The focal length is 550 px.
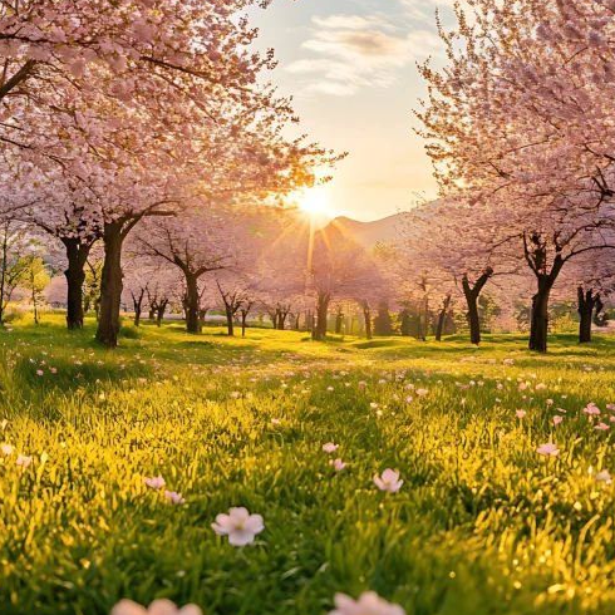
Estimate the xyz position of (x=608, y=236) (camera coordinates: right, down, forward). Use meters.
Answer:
(18.91, -4.51, 33.33)

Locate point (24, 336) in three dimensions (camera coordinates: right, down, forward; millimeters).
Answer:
(-10440, 975, 21231)

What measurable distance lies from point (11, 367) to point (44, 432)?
11.0 ft

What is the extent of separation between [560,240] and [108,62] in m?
25.6

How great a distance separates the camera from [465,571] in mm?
1888

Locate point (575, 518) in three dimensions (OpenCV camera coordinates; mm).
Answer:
(1252, 970, 2620)

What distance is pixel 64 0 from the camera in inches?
268

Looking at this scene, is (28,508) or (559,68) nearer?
(28,508)

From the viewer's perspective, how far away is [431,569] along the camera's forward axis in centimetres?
198

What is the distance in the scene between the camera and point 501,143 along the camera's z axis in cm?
1653

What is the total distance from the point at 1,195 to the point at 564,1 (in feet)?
83.0

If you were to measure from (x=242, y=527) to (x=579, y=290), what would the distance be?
4683cm

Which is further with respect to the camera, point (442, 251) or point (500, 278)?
point (500, 278)

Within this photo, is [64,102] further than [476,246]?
No

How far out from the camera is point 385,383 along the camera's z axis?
766cm

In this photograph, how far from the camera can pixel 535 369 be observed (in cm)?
1229

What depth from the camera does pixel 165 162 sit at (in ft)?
44.7

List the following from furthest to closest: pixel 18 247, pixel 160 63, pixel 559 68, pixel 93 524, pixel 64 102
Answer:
pixel 18 247 → pixel 559 68 → pixel 64 102 → pixel 160 63 → pixel 93 524

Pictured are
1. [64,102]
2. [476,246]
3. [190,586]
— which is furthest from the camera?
[476,246]

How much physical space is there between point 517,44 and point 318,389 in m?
14.3

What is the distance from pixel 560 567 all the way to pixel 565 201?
19.4 metres

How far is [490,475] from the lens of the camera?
126 inches

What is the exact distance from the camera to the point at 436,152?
1864 centimetres
